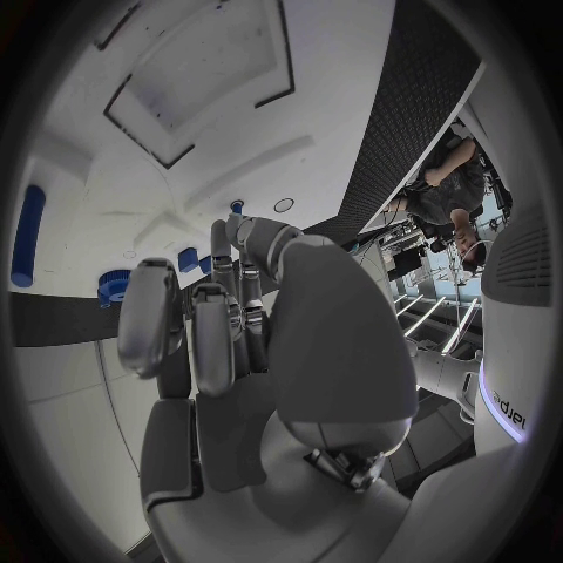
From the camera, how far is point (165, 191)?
approximately 9.0 cm

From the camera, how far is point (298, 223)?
approximately 22.3 cm

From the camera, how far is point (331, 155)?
approximately 11.7 cm

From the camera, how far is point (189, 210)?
approximately 11.4 cm

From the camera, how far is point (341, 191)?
approximately 18.3 cm

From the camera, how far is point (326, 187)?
approximately 16.1 cm

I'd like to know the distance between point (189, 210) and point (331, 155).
approximately 12.7 cm

